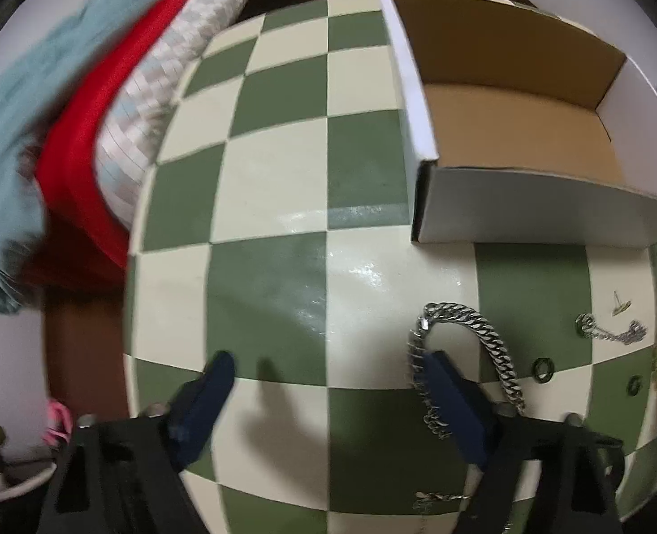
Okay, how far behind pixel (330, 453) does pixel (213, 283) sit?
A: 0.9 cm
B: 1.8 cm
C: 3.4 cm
C: 3.4 cm
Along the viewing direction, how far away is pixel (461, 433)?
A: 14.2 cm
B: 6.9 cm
B: 6.9 cm
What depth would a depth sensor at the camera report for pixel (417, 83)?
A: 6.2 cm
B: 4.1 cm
A: 6.2 cm
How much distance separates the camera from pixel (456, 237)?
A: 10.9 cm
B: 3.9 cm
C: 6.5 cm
A: 10.9 cm
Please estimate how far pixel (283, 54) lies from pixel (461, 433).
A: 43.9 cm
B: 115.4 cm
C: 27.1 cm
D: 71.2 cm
C: 27.1 cm
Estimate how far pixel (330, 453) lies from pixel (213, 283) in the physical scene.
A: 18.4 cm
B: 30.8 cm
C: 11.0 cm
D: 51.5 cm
C: 11.0 cm
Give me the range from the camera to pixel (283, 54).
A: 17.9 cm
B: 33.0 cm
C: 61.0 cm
A: 17.9 cm
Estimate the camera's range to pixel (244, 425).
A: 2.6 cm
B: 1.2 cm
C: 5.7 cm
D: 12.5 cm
D: 12.5 cm
